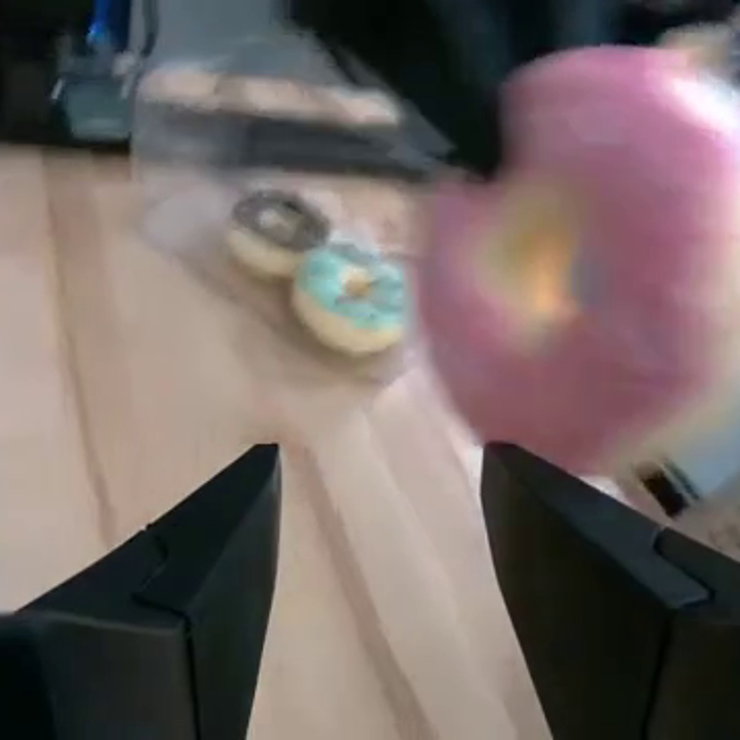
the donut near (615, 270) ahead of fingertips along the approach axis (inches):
0.6
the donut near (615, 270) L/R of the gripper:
right
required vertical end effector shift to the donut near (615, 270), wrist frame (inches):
up by 1.2
